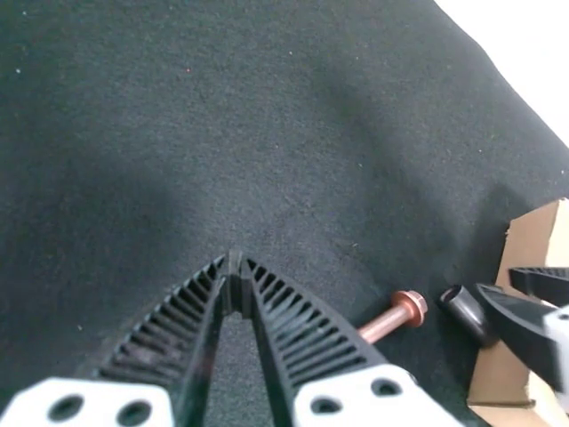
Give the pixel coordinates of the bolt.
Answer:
(395, 316)

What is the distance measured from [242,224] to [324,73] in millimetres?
146

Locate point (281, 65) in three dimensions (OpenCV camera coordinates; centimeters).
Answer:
(-0.2, -10.3, 28.3)

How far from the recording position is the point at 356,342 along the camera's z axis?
89mm

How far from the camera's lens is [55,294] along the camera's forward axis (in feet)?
0.56

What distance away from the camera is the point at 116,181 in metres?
0.20

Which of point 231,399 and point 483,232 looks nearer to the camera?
point 231,399

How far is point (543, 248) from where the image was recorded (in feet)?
0.86

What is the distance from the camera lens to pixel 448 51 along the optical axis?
38.4 centimetres

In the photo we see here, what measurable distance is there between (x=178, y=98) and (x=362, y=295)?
0.510 feet

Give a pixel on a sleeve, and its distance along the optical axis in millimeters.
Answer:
(463, 306), 244 millimeters

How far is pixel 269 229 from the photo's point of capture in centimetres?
21.9

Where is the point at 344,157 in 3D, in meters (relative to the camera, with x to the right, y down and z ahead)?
(0.040, -0.036, 0.265)

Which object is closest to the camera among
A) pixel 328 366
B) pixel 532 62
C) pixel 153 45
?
pixel 328 366

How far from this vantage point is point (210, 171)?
220 mm

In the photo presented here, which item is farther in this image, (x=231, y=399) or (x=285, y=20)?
(x=285, y=20)

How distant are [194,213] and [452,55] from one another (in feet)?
1.01

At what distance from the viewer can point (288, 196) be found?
23.3cm

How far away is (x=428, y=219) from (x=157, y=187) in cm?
17.5
